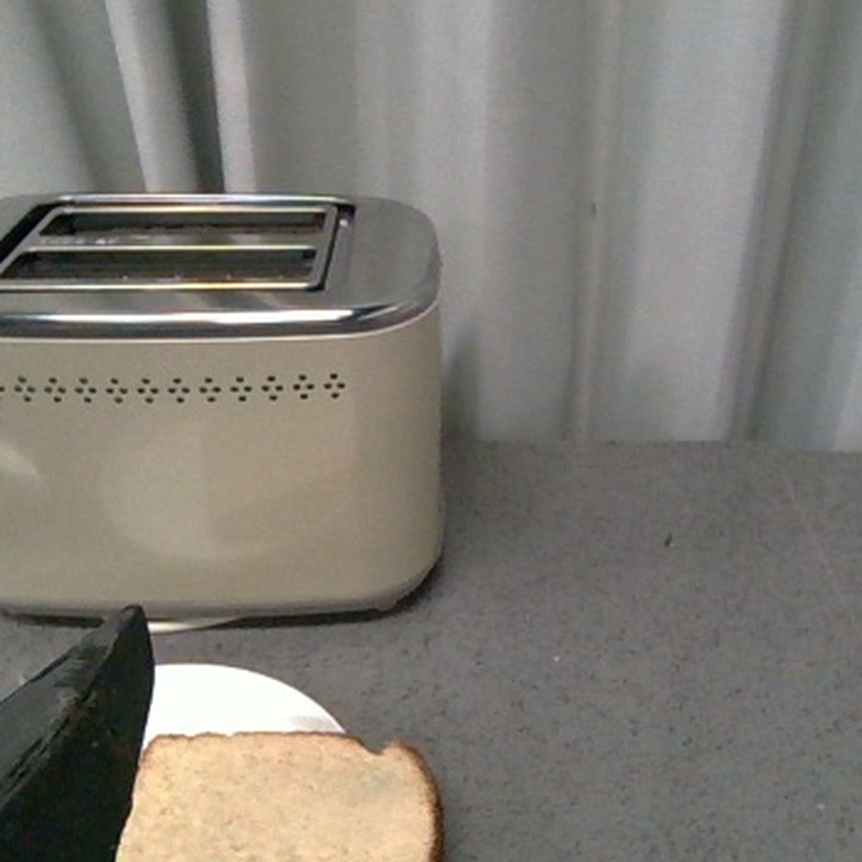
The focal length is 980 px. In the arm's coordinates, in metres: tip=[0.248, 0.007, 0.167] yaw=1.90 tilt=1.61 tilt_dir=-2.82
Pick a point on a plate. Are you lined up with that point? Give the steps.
Plate: pixel (198, 698)
Spot straight below the gripper: below the picture
Gap right in the picture: about -0.132 m
Gap up in the picture: about 0.258 m
Picture right, in the arm's axes = (cos(yaw), sin(yaw)) = (cos(1.90), sin(1.90)) = (-0.323, 0.946)
Picture up, in the arm's axes = (-sin(yaw), cos(yaw)) = (-0.946, -0.323)
Move = gap right * picture right + gap up * picture up = -0.132 * (-0.323, 0.946) + 0.258 * (-0.946, -0.323) = (-0.201, -0.208) m
Goal = tip + move = (0.248, 0.007) + (-0.201, -0.208) = (0.047, -0.201) m
Distance to move = sqrt((-0.201)^2 + (-0.208)^2) = 0.289 m
Lined up (within 0.02 m)? 0.289 >= 0.02, so no
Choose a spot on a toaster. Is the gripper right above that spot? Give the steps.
Toaster: pixel (176, 395)
Spot straight below the gripper: below the picture
Gap right in the picture: about -0.132 m
Gap up in the picture: about 0.302 m
Picture right, in the arm's axes = (cos(yaw), sin(yaw)) = (cos(1.90), sin(1.90)) = (-0.323, 0.946)
Picture up, in the arm's axes = (-sin(yaw), cos(yaw)) = (-0.946, -0.323)
Move = gap right * picture right + gap up * picture up = -0.132 * (-0.323, 0.946) + 0.302 * (-0.946, -0.323) = (-0.243, -0.222) m
Goal = tip + move = (0.248, 0.007) + (-0.243, -0.222) = (0.005, -0.215) m
Distance to move = sqrt((-0.243)^2 + (-0.222)^2) = 0.329 m
Lined up (within 0.02 m)? 0.329 >= 0.02, so no
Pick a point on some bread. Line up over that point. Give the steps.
Bread: pixel (281, 855)
Spot straight below the gripper: below the picture
Gap right in the picture: about -0.078 m
Gap up in the picture: about 0.168 m
Picture right, in the arm's axes = (cos(yaw), sin(yaw)) = (cos(1.90), sin(1.90)) = (-0.323, 0.946)
Picture up, in the arm's axes = (-sin(yaw), cos(yaw)) = (-0.946, -0.323)
Move = gap right * picture right + gap up * picture up = -0.078 * (-0.323, 0.946) + 0.168 * (-0.946, -0.323) = (-0.134, -0.128) m
Goal = tip + move = (0.248, 0.007) + (-0.134, -0.128) = (0.114, -0.121) m
Distance to move = sqrt((-0.134)^2 + (-0.128)^2) = 0.185 m
Lined up already (within 0.02 m)? 0.185 >= 0.02, so no
